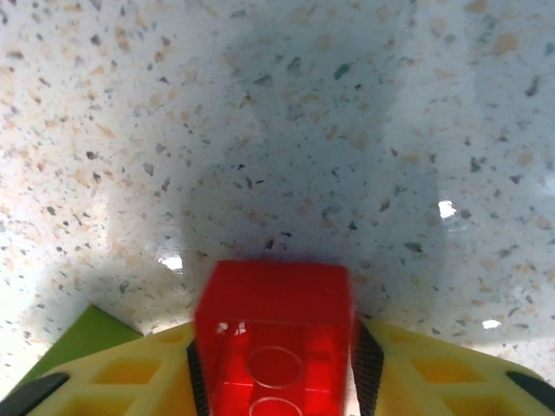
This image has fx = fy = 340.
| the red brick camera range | 7 cm |
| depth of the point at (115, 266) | 9 cm |
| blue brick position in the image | not in this picture |
